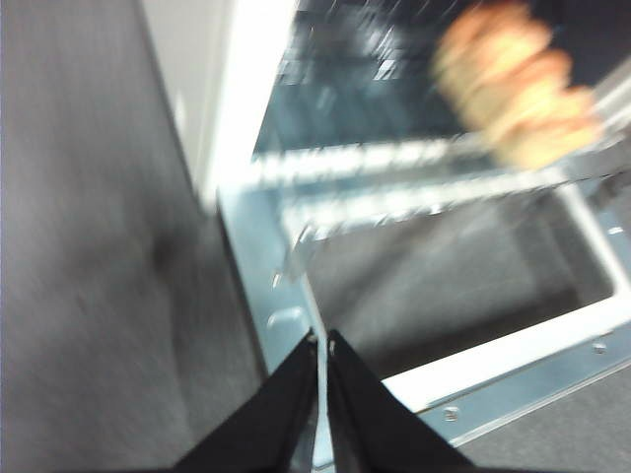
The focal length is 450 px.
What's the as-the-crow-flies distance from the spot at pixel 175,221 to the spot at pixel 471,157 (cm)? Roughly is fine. around 21 cm
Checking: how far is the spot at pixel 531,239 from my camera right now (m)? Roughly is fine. around 0.36 m
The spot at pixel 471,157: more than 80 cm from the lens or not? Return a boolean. false
